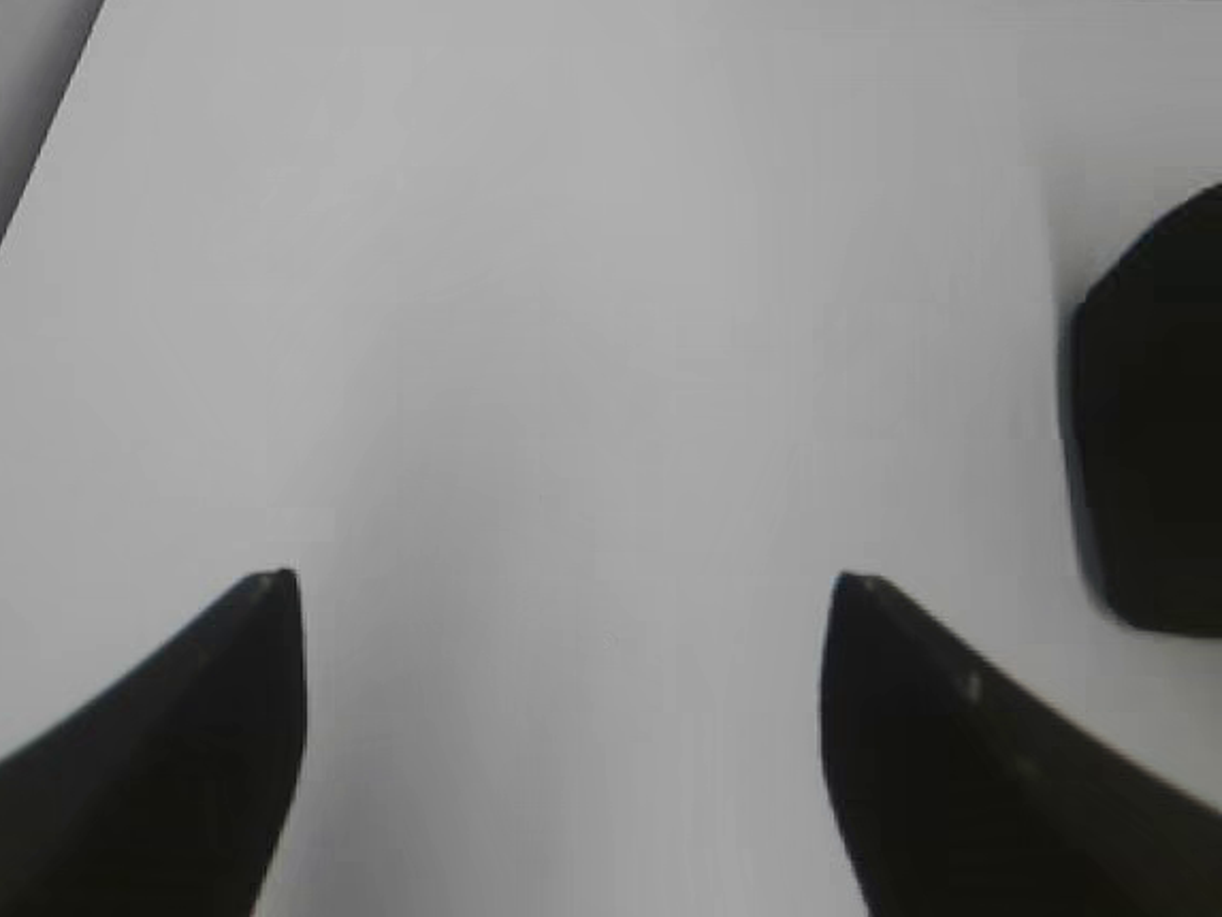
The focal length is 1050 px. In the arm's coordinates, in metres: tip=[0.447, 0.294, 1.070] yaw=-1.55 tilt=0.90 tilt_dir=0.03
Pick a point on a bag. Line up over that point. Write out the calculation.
Bag: pixel (1156, 427)
Going straight down, the gripper lands at: (551, 866)
Gap right in the image: about 0.212 m
Gap up in the image: about 0.139 m
Image right, in the arm's axes = (cos(yaw), sin(yaw)) = (cos(-1.55), sin(-1.55)) = (0.021, -1.000)
Image up, in the arm's axes = (-sin(yaw), cos(yaw)) = (1.000, 0.021)
Move = gap right * image right + gap up * image up = 0.212 * (0.021, -1.000) + 0.139 * (1.000, 0.021) = (0.143, -0.209) m
Target = tip + move = (0.447, 0.294) + (0.143, -0.209) = (0.590, 0.085) m
Distance to move = sqrt(0.143^2 + (-0.209)^2) = 0.253 m
Lined up before the move (within 0.02 m)? 0.253 >= 0.02, so no
